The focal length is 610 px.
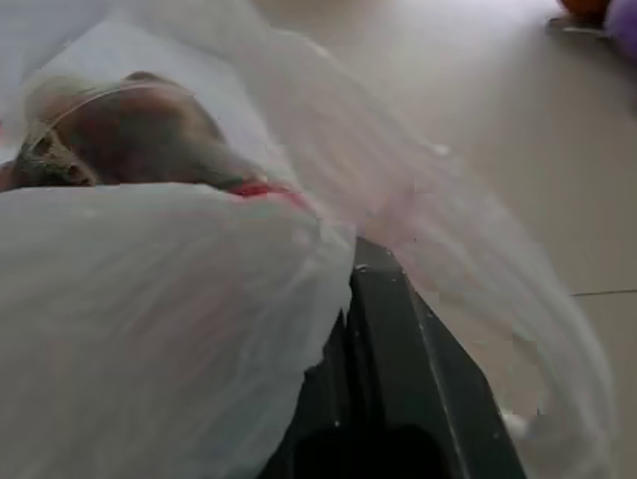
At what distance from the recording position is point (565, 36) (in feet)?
1.260

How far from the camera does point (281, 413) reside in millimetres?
60

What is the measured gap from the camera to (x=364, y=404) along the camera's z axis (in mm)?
63

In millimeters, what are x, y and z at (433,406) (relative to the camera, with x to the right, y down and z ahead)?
(11, 17, 62)

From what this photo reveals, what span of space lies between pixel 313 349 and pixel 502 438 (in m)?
0.021

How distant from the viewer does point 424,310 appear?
0.072 m

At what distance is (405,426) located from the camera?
60 millimetres

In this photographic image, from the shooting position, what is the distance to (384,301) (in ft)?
0.231

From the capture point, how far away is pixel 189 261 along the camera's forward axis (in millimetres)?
65

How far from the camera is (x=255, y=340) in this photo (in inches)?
2.49

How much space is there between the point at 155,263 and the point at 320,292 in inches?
0.72

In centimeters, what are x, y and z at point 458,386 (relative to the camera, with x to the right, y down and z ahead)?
(1.4, 1.5, 6.5)

